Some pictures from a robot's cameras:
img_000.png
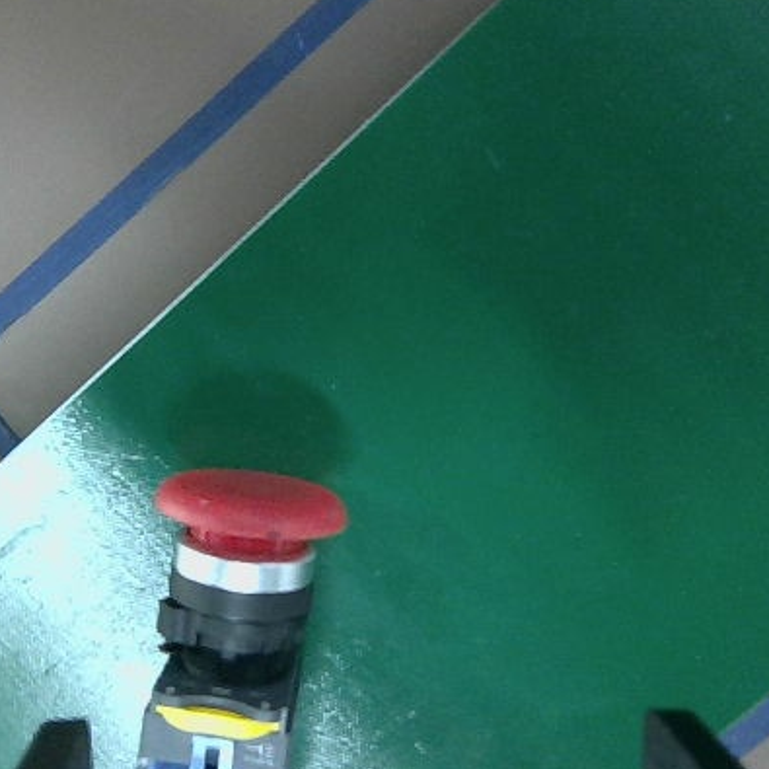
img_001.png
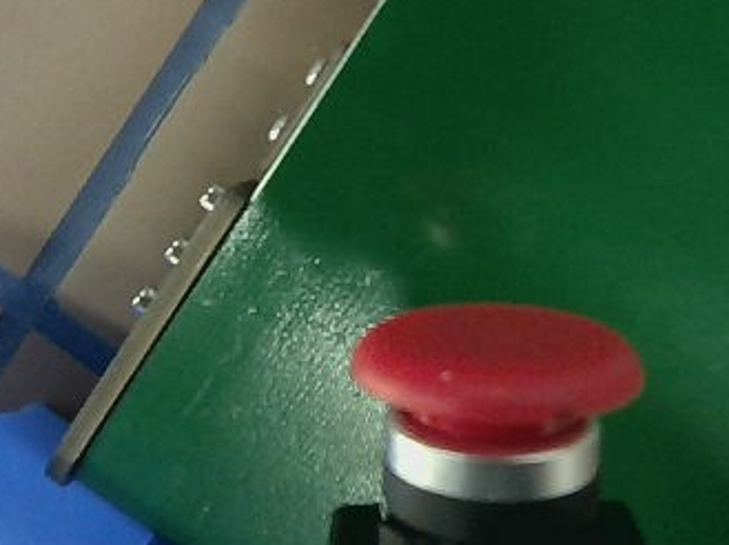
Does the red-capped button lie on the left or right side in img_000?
Left
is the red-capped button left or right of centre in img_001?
Right
